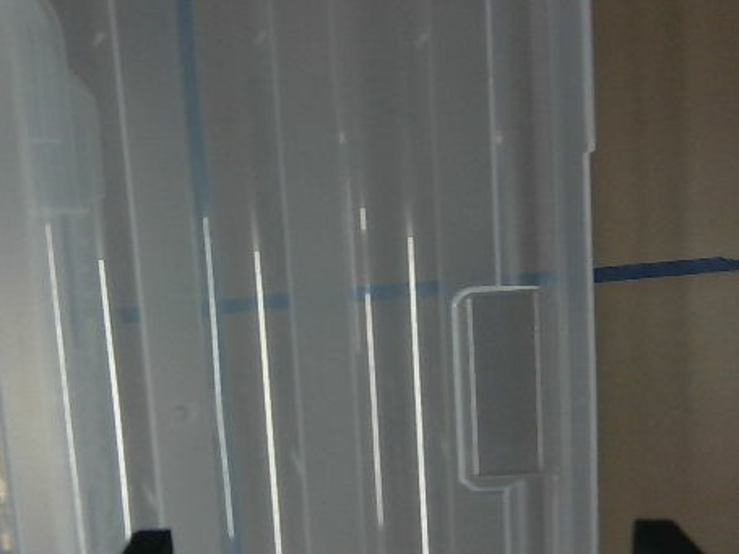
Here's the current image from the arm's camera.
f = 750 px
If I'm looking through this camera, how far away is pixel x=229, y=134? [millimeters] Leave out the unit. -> 474
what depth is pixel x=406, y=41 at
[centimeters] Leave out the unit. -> 47.3
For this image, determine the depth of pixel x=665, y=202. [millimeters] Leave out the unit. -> 499
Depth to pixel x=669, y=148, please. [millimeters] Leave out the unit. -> 494
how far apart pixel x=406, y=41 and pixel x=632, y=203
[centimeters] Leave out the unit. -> 18.2
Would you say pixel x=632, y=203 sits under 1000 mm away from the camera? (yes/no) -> yes
